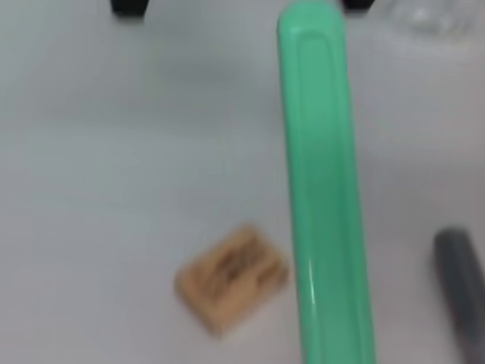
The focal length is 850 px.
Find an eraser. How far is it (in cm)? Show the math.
Pixel: (234, 280)
Edges: (192, 311), (273, 244)
Apparent size = √((273 - 192)² + (311 - 244)²) = 105 px
Physical size ≈ 3.5 cm
Depth = focal length × physical size / apparent size = 850 × 3.5 / 105 = 28.3 cm
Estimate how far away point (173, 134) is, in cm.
33.3
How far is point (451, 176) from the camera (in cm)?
31.6
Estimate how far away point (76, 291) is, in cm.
28.5
